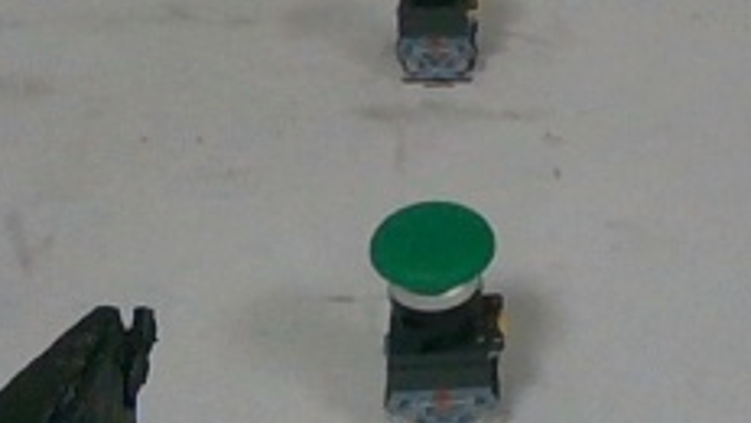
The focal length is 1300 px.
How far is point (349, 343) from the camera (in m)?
0.461
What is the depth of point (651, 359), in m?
0.451
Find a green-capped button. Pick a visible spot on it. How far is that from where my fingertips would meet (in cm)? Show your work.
Where the fingertips would meet: at (614, 313), depth ≈ 10.0 cm
Green-capped button: at (434, 248), depth ≈ 39.0 cm
Forward = object depth - fingertip depth = 39.0 - 10.0 = 29.0 cm
Right of the fingertips ≈ -3.2 cm
Down from the fingertips ≈ 4.6 cm
Straight-line distance = sqrt(forward^2 + right^2 + down^2) = sqrt(29.0^2 + (-3.2)^2 + 4.6^2) = 29.5 cm
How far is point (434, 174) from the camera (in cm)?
54.2
